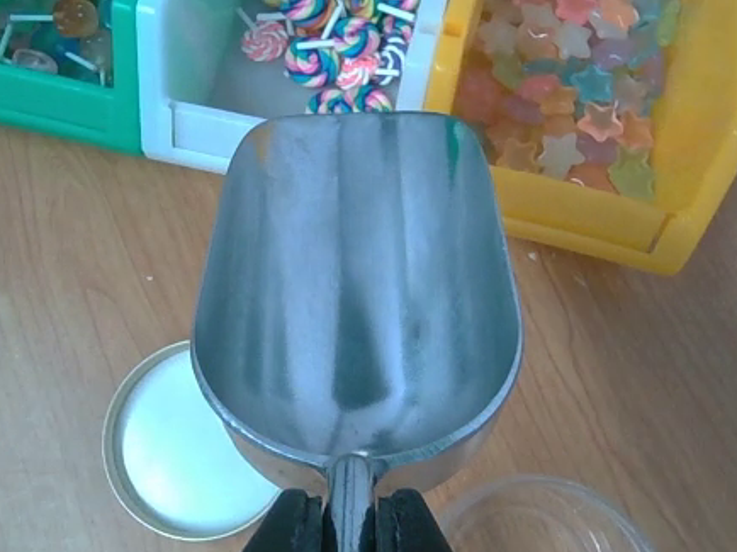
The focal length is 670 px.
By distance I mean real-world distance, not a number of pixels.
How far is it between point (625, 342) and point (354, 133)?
8.35 inches

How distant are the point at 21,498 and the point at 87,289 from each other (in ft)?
0.320

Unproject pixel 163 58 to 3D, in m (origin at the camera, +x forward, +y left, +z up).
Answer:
(0.277, 0.086, 0.091)

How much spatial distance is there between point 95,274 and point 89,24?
0.130 m

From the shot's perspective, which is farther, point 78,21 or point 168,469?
point 78,21

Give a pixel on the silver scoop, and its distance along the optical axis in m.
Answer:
(354,292), 0.117 m

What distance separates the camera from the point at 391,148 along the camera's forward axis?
0.448 ft

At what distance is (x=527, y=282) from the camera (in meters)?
0.312

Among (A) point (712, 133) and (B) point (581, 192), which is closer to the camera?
(A) point (712, 133)

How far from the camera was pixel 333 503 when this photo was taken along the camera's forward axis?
3.35 inches

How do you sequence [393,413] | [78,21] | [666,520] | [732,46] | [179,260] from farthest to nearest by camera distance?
[78,21]
[179,260]
[666,520]
[732,46]
[393,413]

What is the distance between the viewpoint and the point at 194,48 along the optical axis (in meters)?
0.301

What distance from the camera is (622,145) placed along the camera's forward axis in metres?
0.316

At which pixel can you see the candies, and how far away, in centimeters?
(569, 55), 33.0 centimeters

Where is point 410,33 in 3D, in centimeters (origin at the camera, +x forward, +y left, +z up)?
(33.5, -2.1, 12.1)

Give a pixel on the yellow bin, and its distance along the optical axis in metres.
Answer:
[617, 233], 0.271 metres

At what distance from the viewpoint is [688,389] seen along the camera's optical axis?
298 mm

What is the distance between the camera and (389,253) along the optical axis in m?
0.122

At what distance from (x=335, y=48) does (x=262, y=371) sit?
252 mm

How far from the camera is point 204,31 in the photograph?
30.7 centimetres
